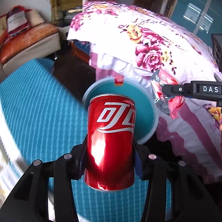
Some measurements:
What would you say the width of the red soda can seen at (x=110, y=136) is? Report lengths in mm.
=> ~45 millimeters
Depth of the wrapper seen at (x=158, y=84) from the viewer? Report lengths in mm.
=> ~169 millimeters
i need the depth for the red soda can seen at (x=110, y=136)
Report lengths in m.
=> ~0.093 meters
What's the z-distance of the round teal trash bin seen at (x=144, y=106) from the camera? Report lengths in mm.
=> ~373 millimeters
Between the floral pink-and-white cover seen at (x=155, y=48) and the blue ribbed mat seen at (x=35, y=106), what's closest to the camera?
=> The blue ribbed mat
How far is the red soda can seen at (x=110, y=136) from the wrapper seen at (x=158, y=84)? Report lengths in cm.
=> ~13.4 centimeters
